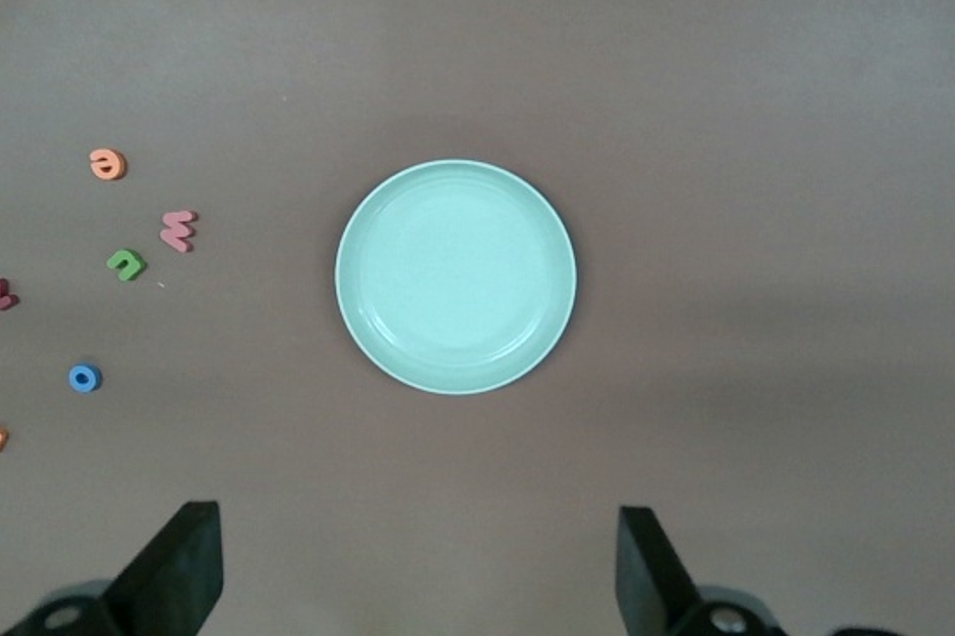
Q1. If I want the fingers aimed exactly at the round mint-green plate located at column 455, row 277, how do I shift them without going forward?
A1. right by 0.003 m and up by 0.010 m

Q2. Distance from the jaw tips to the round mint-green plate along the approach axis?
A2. around 0.417 m

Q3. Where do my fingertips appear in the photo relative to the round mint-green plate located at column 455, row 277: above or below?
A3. below

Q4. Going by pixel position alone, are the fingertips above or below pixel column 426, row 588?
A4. above

